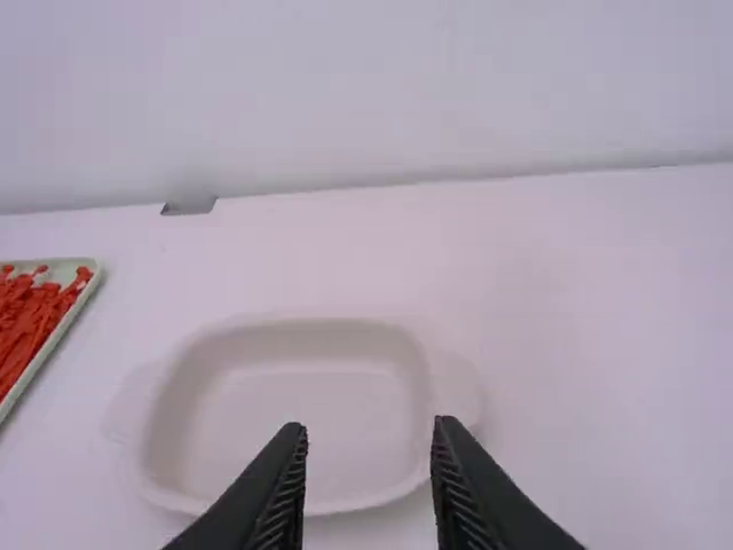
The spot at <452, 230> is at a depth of 47 centimetres.
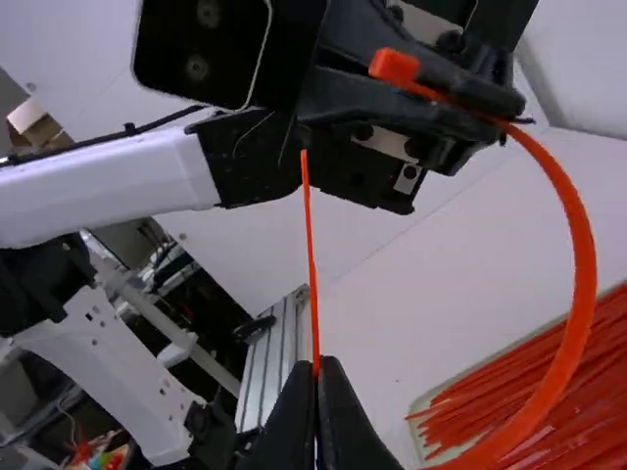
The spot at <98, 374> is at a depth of 35 centimetres.
